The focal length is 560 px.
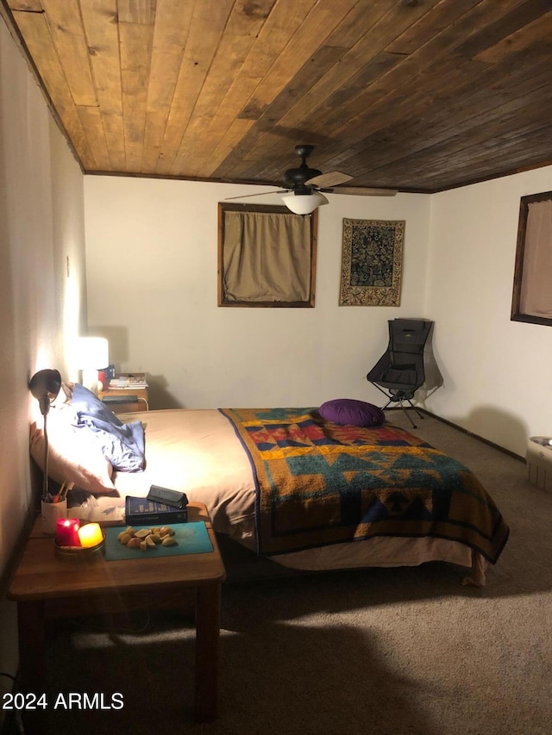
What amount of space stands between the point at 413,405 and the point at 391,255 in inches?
64.2

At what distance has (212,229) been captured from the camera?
5.39 m

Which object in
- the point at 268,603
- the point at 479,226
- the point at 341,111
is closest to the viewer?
the point at 268,603

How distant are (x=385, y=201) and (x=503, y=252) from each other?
58.4 inches

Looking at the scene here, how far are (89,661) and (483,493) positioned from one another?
75.7 inches

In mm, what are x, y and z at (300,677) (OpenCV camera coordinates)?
(92, 1168, 2113)

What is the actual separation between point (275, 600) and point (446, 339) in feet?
12.4

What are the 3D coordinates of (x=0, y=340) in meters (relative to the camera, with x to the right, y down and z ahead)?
(-0.90, -0.09, 1.83)

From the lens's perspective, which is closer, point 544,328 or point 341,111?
point 341,111

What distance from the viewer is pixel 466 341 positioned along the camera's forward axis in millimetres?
5320

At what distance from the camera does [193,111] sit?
3123 mm

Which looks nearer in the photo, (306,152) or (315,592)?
(315,592)

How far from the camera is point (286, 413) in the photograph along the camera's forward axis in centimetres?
385

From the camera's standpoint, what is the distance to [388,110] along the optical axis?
9.89 ft

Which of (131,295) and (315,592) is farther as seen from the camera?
(131,295)

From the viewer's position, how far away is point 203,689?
1.86m

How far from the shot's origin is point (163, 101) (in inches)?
116

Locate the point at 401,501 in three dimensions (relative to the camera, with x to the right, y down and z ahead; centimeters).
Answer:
(60, 64, 267)

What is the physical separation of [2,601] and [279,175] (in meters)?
4.14

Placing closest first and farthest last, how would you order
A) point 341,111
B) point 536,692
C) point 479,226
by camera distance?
1. point 536,692
2. point 341,111
3. point 479,226

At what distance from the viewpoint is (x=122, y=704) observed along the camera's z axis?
193 centimetres

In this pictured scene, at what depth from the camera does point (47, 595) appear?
1683 millimetres

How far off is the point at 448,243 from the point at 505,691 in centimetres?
436
